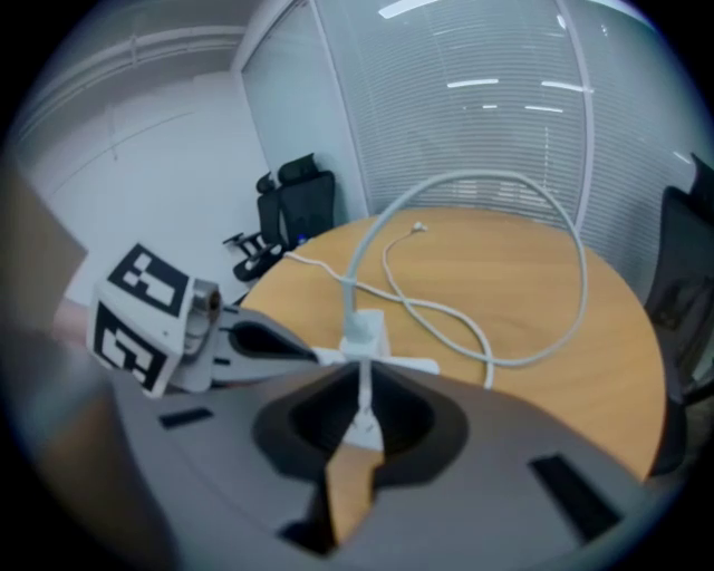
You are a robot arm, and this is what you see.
- For this photo, is the point at (353, 160) or the point at (273, 338) closer to the camera?
1) the point at (353, 160) 2) the point at (273, 338)
- 2)
- For this photo, is the point at (240, 257) or the point at (478, 244) closer to the camera?
1) the point at (478, 244) 2) the point at (240, 257)
- 1)
- For this photo, is the point at (436, 143) or the point at (318, 180) closer to the camera?
1) the point at (436, 143) 2) the point at (318, 180)
- 1)
- What's the length of the vector from the point at (240, 257) to the point at (478, 244)?
1) 0.90 meters 2) 2.00 meters 3) 2.98 meters 4) 1.34 meters
- 2)
- Depth estimate for the point at (237, 363), please.
1) 0.11 meters 2) 0.20 meters
- 1)
